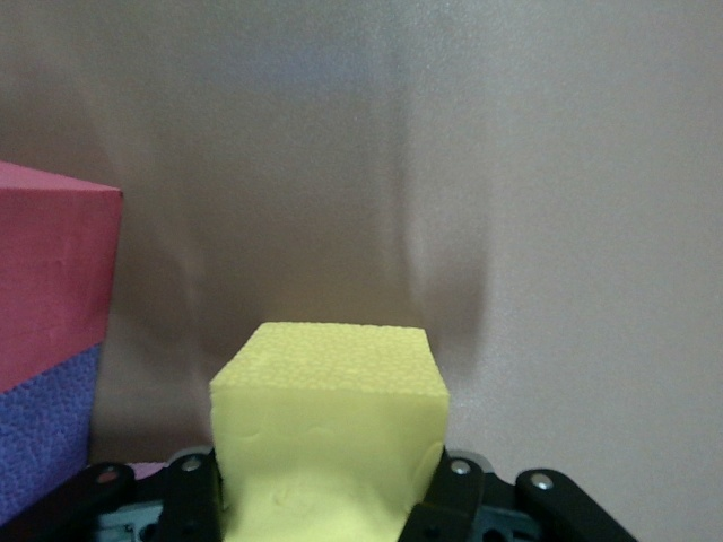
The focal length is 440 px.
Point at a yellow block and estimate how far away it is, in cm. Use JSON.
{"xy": [330, 411], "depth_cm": 11.1}
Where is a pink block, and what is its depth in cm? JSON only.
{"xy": [59, 220], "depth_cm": 12.7}
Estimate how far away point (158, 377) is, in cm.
17.2
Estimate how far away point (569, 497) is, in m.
0.101
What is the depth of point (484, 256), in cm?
15.9
